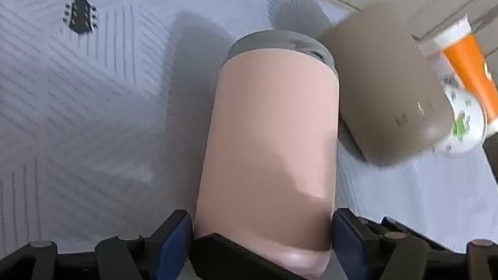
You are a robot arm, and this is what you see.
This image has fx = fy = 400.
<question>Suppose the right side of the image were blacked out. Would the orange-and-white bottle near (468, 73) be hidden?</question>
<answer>yes</answer>
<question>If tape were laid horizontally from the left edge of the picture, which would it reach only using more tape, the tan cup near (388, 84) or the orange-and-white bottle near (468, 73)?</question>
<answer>the orange-and-white bottle</answer>
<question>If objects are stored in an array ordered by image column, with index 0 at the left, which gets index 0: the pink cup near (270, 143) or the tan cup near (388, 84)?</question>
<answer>the pink cup</answer>
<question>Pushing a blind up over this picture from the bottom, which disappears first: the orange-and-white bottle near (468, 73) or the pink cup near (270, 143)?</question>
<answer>the pink cup</answer>
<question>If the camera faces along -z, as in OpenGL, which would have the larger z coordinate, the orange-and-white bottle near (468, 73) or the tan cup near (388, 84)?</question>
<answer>the tan cup</answer>
